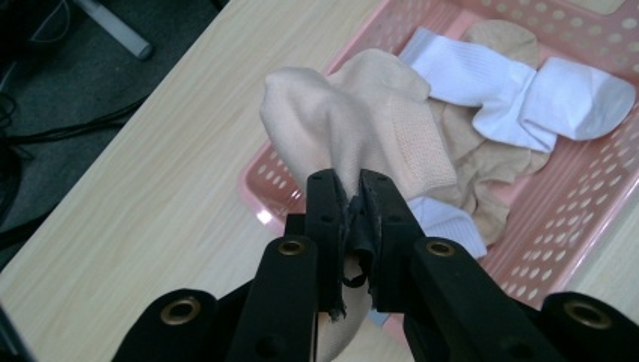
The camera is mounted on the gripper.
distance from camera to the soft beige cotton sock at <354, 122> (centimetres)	12.2
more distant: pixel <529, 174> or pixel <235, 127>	pixel <235, 127>
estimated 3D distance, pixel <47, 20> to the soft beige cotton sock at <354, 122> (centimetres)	175.6
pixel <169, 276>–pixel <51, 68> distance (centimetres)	146.3
